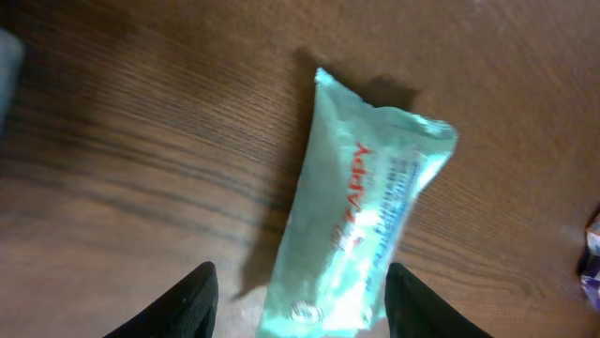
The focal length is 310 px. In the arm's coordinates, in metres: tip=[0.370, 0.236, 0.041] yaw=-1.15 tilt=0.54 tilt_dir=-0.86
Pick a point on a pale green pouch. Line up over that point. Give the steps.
Pale green pouch: at (380, 149)
Going straight down, the gripper lands at: (242, 218)
Error right in the picture ≈ 0.041 m
Error up in the picture ≈ 0.035 m
Picture right, in the arm's axes = (cos(yaw), sin(yaw)) = (cos(-1.15), sin(-1.15)) = (0.408, -0.913)
Picture up, in the arm's axes = (-sin(yaw), cos(yaw)) = (0.913, 0.408)
Move = error right × picture right + error up × picture up = 0.041 × (0.408, -0.913) + 0.035 × (0.913, 0.408) = (0.049, -0.023) m
New position = tip + move = (0.370, 0.236) + (0.049, -0.023) = (0.419, 0.213) m
Length of the move = √(0.049² + (-0.023)²) = 0.054 m
Already lined up (within 0.02 m)? 0.054 ≥ 0.02, so no
